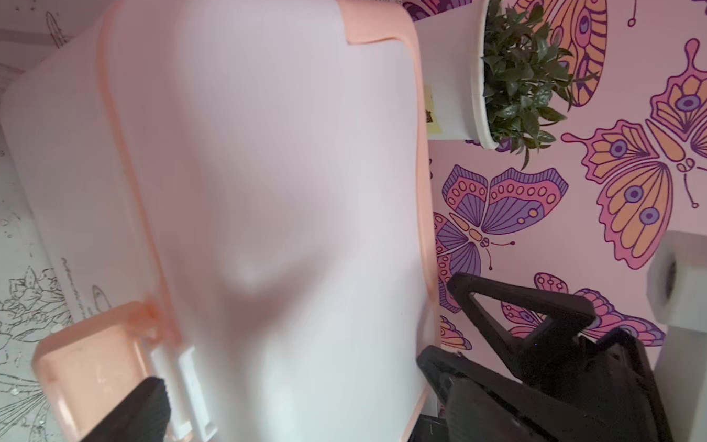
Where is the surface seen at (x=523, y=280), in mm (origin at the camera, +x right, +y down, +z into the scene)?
(277, 91, 632)

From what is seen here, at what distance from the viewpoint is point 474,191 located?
62.5 centimetres

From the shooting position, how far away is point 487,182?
610 mm

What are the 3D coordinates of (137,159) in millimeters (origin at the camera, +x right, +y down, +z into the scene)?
(-56, -15, 85)

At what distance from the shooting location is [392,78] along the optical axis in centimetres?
15.4

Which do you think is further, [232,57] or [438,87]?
[438,87]

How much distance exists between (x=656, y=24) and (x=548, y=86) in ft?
0.705

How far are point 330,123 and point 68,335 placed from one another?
0.332 ft

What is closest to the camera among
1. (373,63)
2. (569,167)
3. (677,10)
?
(373,63)

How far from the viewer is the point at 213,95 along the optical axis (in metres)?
0.082

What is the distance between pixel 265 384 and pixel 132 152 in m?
0.071

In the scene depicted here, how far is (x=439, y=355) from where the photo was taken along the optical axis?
0.195 m

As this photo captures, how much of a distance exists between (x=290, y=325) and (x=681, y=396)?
0.616 ft

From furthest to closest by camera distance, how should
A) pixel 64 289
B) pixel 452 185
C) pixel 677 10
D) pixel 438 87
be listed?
pixel 452 185
pixel 677 10
pixel 438 87
pixel 64 289

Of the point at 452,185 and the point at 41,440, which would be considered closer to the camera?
the point at 41,440

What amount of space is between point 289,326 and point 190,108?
0.066 metres

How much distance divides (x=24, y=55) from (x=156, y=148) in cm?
14.7

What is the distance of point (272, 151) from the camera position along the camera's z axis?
0.097 m

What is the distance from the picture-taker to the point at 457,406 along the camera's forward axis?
0.321 feet

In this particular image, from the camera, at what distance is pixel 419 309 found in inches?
7.90

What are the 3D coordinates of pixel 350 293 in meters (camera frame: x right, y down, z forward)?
(-0.003, 0.025, 0.136)

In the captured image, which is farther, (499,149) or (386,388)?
(499,149)

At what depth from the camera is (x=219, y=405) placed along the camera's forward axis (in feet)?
0.339
